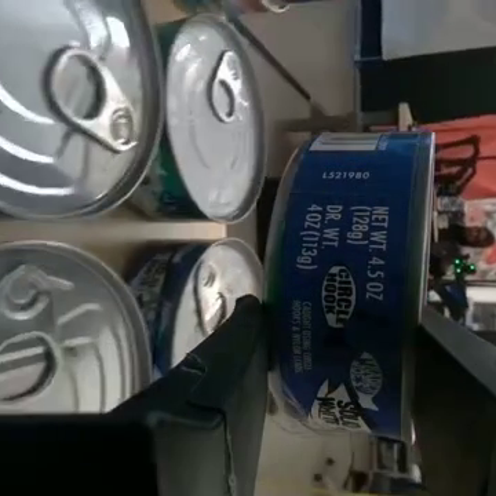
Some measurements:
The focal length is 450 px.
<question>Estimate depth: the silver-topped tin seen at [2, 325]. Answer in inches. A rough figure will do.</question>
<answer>4 inches</answer>
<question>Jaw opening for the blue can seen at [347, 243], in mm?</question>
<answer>34 millimeters</answer>
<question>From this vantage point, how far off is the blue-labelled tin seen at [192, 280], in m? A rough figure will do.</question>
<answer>0.17 meters</answer>
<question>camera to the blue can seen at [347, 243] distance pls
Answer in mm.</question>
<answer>95 millimeters</answer>
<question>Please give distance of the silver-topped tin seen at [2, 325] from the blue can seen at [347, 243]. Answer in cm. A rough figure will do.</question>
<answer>8 centimeters</answer>
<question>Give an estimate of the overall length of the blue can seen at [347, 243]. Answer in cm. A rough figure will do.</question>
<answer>7 centimeters</answer>
